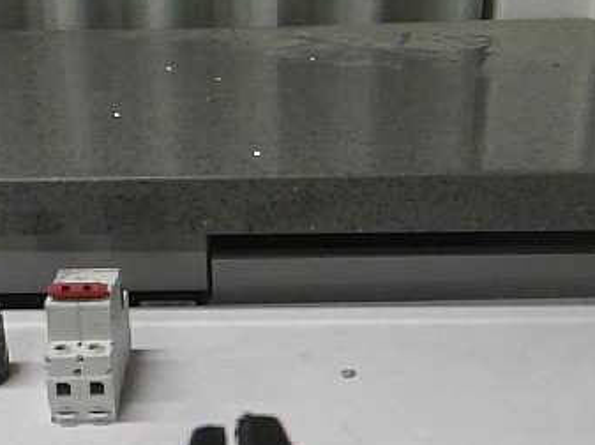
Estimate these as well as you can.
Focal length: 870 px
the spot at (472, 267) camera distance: 57.8 centimeters.
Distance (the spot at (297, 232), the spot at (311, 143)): 7.9 centimeters.
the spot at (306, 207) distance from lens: 54.2 centimeters.
